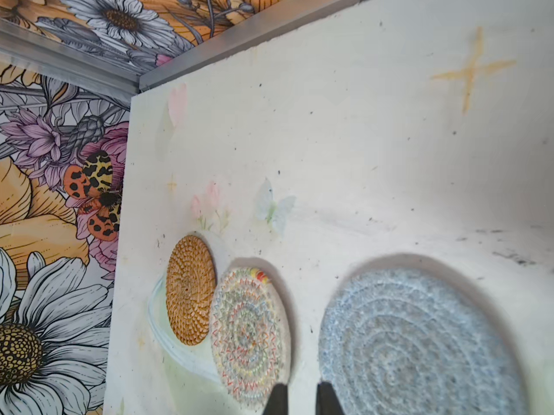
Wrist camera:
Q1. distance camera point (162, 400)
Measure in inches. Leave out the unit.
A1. 13.8

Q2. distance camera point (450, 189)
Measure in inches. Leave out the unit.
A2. 5.3

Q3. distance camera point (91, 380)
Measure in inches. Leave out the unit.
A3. 22.8

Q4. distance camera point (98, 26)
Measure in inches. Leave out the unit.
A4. 16.2

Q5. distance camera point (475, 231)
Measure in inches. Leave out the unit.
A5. 4.9

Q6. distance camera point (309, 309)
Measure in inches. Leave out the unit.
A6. 7.6

